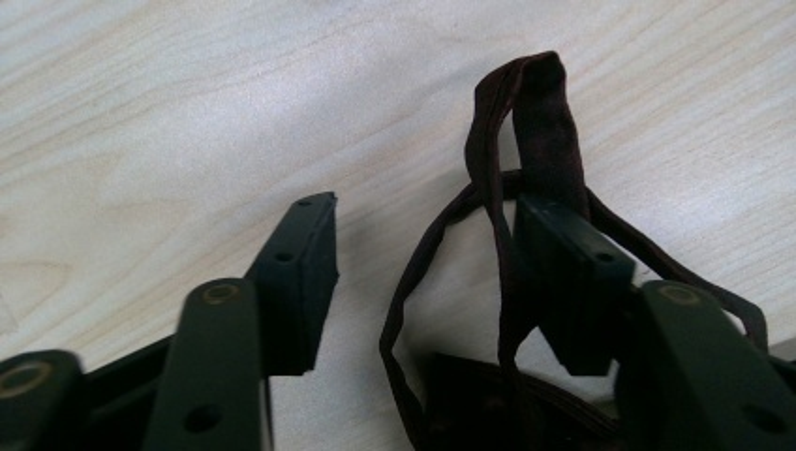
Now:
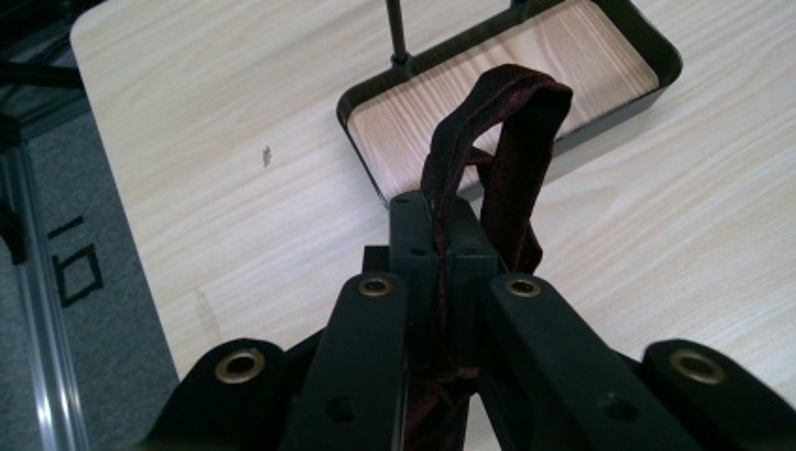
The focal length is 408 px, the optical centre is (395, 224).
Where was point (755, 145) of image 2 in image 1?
out of view
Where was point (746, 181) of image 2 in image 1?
out of view
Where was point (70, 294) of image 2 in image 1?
out of view
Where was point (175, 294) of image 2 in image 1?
out of view
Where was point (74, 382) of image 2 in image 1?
out of view
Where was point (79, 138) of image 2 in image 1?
out of view
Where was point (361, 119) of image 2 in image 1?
out of view
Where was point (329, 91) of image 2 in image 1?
out of view
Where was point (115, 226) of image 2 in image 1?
out of view
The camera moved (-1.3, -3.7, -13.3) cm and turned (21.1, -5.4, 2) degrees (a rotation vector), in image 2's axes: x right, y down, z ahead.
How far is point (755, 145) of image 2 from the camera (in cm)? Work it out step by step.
Match in image 1: out of view, so can't triangulate
Depth by eye ≈ 25.1 cm
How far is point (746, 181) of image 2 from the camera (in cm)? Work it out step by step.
Match in image 1: out of view, so can't triangulate
Depth by eye ≈ 24.6 cm
